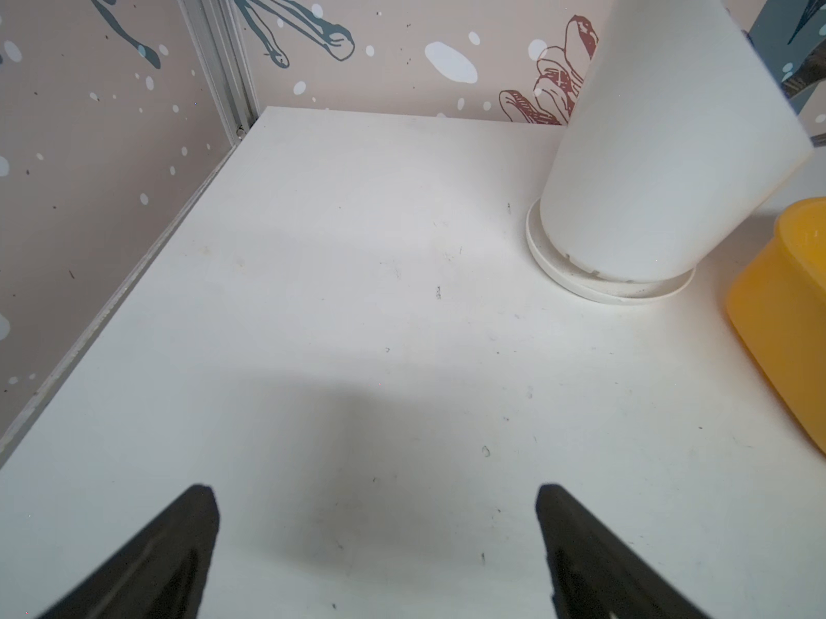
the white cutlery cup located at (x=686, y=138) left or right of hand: Right
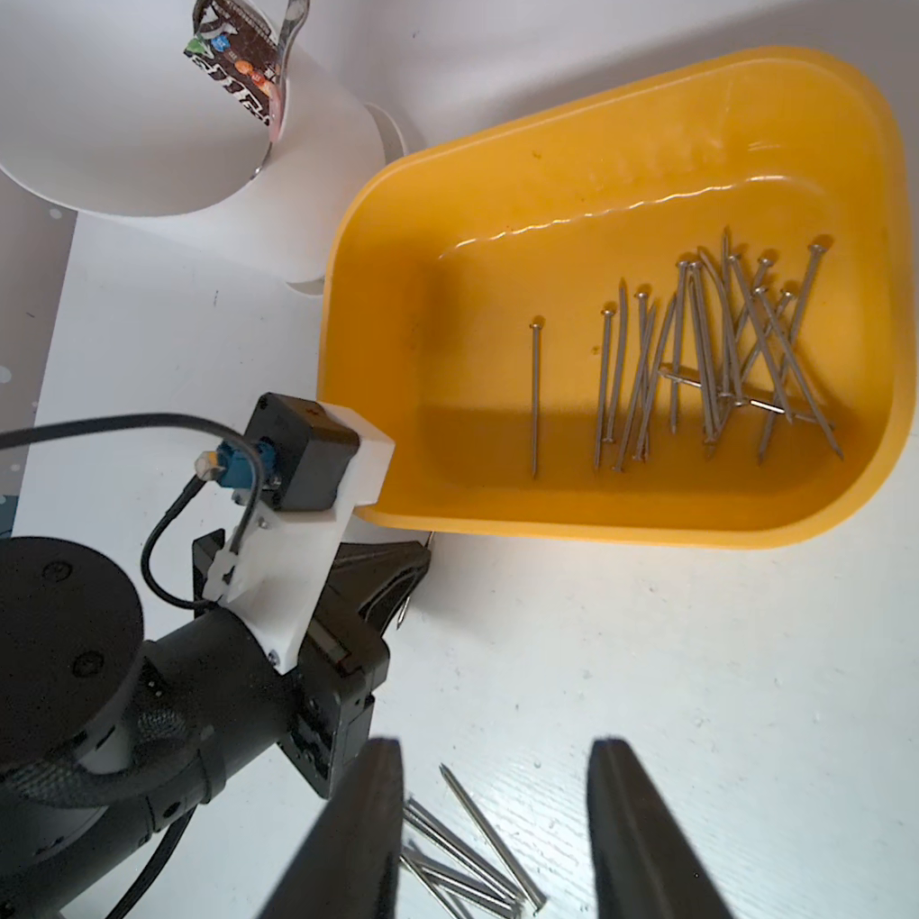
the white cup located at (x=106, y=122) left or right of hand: Left
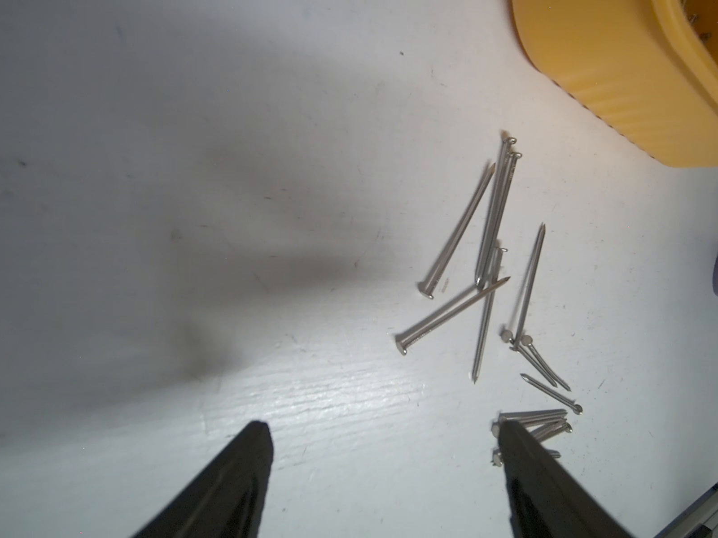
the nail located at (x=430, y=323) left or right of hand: Right
